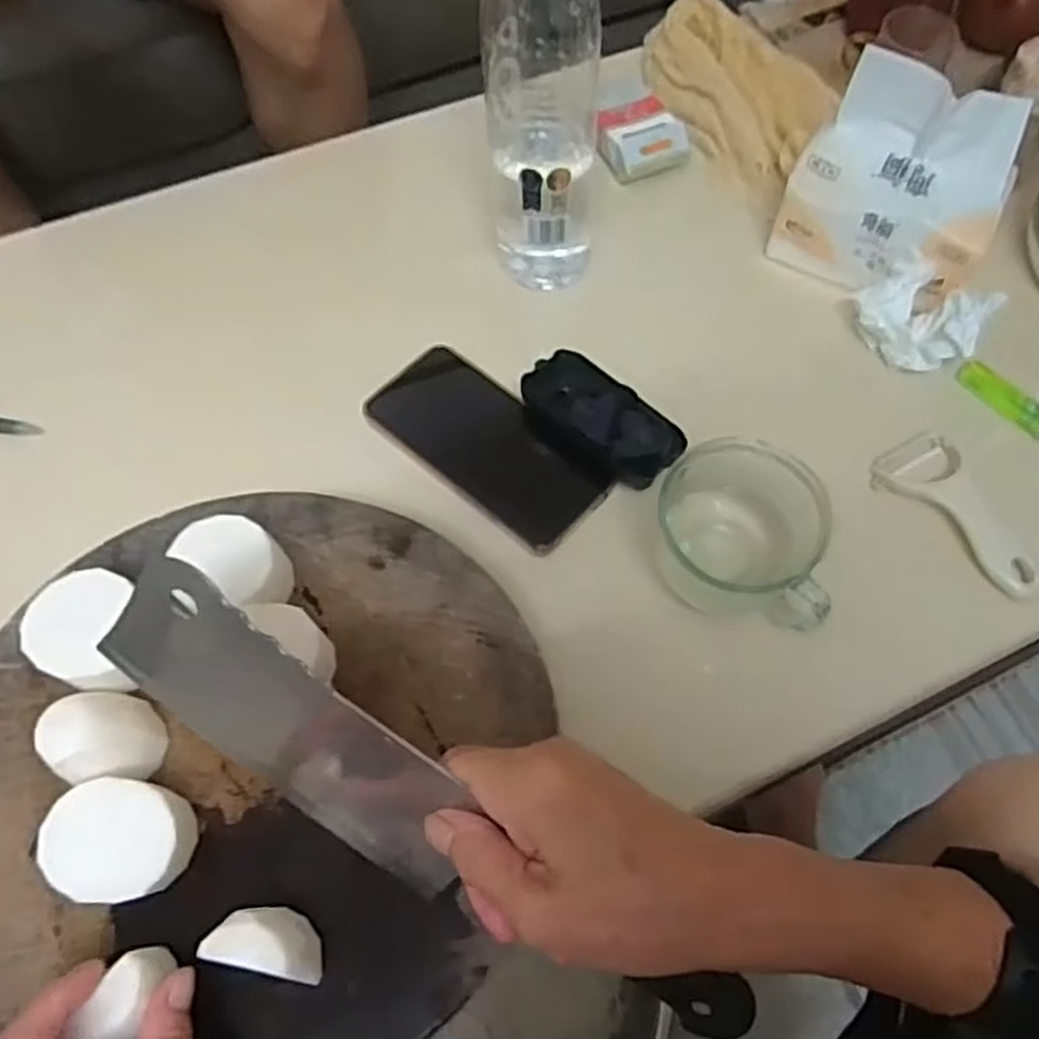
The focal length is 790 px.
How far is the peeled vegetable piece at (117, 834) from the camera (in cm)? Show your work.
Endpoints: (36, 840), (198, 840)
Real span ≈ 7.5 cm
Span in pixels = 198 - 36 = 162 px
Distance from the camera = focal length * real span / span in pixels = 790 * 7.5 / 162 = 36.6 cm
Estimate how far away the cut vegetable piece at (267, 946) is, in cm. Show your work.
Endpoints: (198, 945), (323, 974)
Real span ≈ 5.7 cm
Span in pixels = sqrt((323 - 198)^2 + (974 - 945)^2) = 128 px
Distance from the camera = focal length * real span / span in pixels = 790 * 5.7 / 128 = 35.2 cm
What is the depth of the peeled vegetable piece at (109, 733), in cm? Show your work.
Endpoints: (32, 738), (169, 738)
Real span ≈ 6.5 cm
Span in pixels = 169 - 32 = 137 px
Distance from the camera = focal length * real span / span in pixels = 790 * 6.5 / 137 = 37.5 cm
